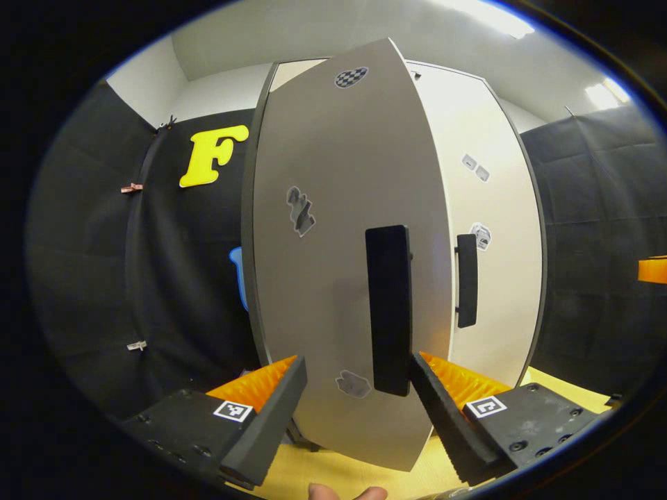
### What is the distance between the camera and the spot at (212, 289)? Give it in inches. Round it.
30 in, roughly.

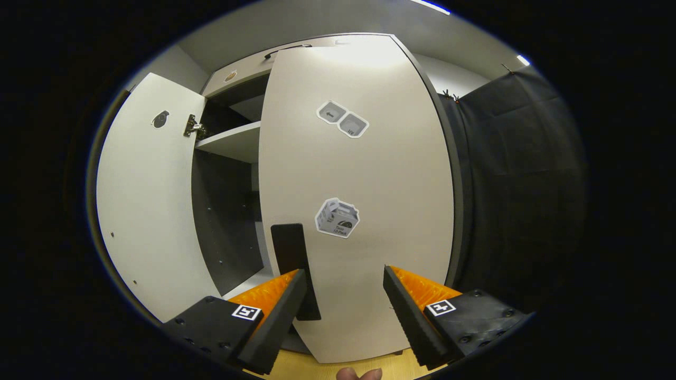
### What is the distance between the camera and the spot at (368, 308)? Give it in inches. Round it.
8 in, roughly.

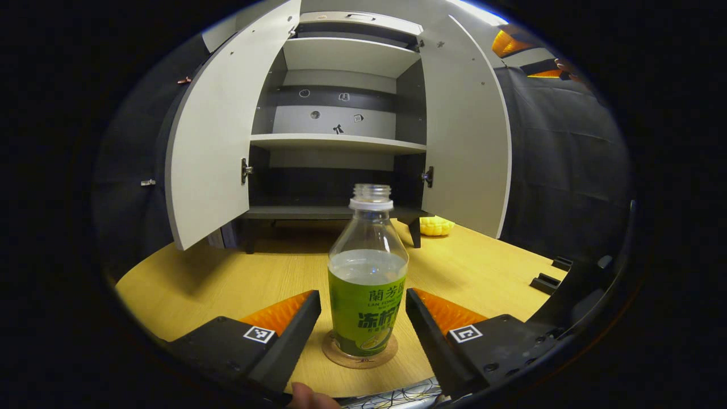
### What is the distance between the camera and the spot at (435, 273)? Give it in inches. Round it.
15 in, roughly.

